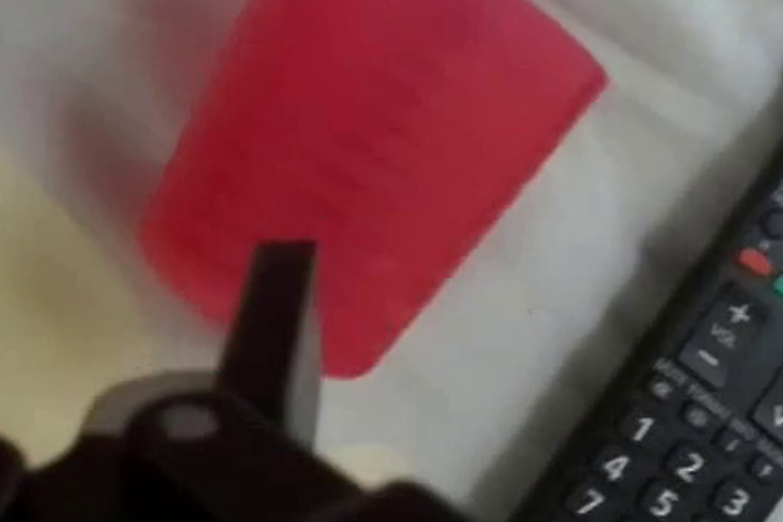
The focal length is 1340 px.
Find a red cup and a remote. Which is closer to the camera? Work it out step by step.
Red cup: at (394, 97), depth ≈ 26.1 cm
Remote: at (646, 506), depth ≈ 30.8 cm
Depths: 26.1 < 30.8
Closer: red cup
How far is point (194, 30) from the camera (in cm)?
30.7
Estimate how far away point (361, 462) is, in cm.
31.6
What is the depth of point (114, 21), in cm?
30.4
